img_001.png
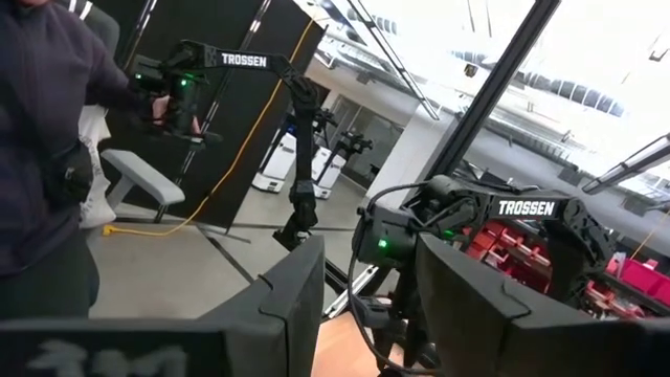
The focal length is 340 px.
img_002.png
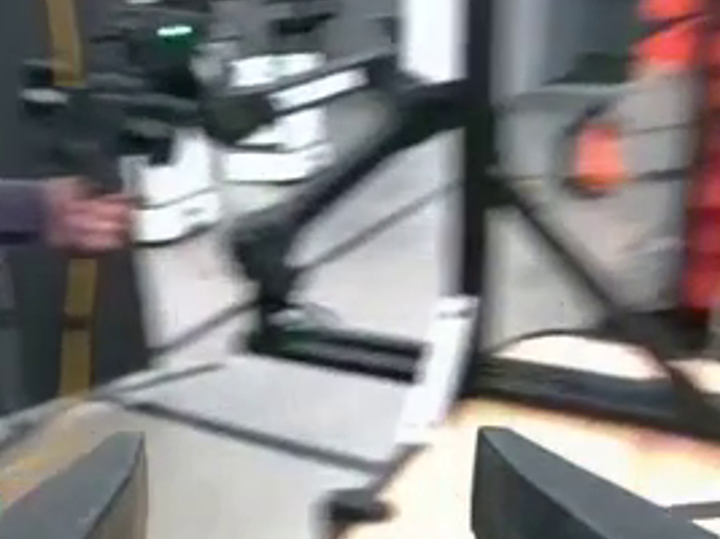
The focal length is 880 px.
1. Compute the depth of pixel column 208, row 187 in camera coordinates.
I'd say 4.02 meters.
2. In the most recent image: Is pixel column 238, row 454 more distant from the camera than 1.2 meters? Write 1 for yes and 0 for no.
1
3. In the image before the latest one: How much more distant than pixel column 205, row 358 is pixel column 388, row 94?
Approximately 5.13 meters.
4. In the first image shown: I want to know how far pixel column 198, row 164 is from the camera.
About 2.21 meters from the camera.
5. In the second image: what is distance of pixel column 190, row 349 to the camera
Its depth is about 2.98 meters.
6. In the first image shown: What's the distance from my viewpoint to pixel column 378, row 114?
Maybe 5.24 meters.
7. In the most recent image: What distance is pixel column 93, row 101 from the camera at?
I'd say 0.83 meters.
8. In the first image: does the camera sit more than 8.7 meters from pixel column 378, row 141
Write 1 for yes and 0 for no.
0
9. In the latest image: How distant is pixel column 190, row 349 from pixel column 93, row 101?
2.22 meters
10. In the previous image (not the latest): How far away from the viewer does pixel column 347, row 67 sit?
Depth: 5.18 meters.
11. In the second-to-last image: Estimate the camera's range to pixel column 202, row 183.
2.29 meters from the camera.
